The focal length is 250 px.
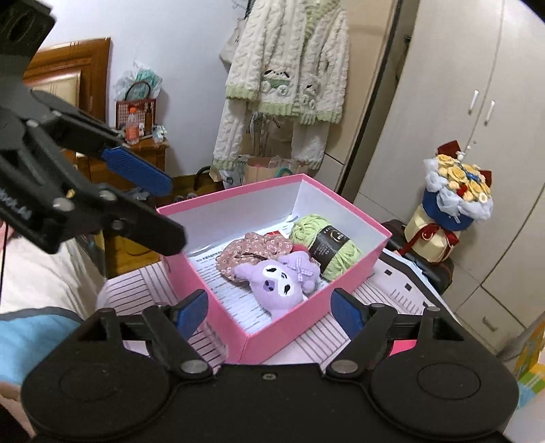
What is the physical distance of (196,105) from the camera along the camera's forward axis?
1371mm

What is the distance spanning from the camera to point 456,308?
86.9 centimetres

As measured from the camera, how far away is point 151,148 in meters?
1.05

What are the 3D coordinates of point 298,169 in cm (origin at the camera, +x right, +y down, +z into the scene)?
(15.4, -34.3, 128.0)

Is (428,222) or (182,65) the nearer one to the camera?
(428,222)

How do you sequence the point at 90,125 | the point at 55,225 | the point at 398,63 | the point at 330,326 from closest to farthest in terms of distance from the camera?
the point at 55,225, the point at 90,125, the point at 330,326, the point at 398,63

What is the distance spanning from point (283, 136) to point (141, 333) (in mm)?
1480

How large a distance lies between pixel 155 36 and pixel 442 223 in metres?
1.57

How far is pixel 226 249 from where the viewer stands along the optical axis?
1.252ft

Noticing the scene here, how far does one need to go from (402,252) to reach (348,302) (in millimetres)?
801

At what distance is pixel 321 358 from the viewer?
0.31m

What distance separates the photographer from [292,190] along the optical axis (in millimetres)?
477

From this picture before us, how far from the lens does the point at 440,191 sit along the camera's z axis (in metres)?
0.60

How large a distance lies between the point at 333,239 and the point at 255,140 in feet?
4.42

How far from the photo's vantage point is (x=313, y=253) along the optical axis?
0.40 meters

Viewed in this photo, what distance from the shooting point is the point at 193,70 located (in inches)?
47.41

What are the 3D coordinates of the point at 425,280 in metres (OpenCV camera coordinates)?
(0.350, 0.100, 0.487)

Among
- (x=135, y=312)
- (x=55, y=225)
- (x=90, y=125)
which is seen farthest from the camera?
(x=135, y=312)

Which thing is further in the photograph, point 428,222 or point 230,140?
point 230,140

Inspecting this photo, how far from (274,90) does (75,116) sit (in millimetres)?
939

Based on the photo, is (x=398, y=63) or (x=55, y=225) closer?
(x=55, y=225)

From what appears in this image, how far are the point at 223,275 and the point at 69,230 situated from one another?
293 millimetres

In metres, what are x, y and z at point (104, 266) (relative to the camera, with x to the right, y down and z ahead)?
(-0.685, 0.127, 0.893)
